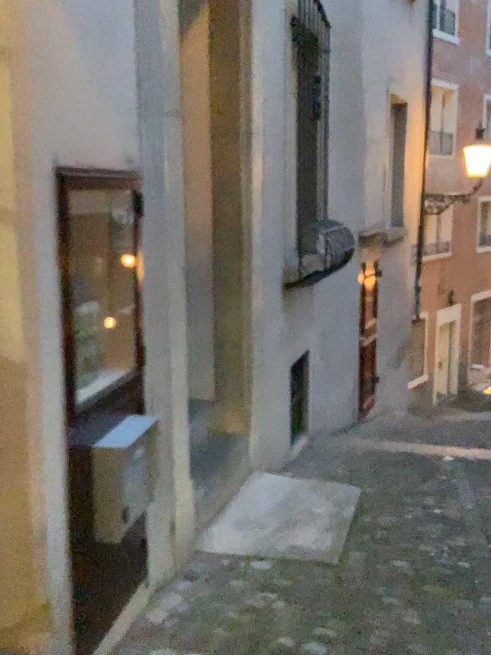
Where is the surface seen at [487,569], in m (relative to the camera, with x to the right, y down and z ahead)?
(1.09, 1.09, 3.49)

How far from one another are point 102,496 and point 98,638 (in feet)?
1.55

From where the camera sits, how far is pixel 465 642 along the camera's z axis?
9.15 ft

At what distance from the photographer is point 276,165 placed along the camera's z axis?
4.83m

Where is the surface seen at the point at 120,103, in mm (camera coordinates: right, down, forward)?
(-399, -713, 2506)

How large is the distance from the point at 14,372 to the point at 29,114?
2.14 ft

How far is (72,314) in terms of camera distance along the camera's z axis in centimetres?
245

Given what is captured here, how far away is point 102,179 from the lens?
237 centimetres

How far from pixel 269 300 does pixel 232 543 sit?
69.5 inches

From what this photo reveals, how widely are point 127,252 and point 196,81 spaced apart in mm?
1601

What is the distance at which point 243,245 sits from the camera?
4.49 metres

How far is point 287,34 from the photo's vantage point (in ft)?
15.9

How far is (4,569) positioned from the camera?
2.12m

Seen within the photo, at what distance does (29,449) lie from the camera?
2.07 metres

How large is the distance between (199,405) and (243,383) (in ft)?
1.96

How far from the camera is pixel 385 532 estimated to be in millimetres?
3892

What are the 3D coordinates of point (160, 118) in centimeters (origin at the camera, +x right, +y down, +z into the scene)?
(-32, -78, 293)

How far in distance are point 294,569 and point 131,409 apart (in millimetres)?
1175
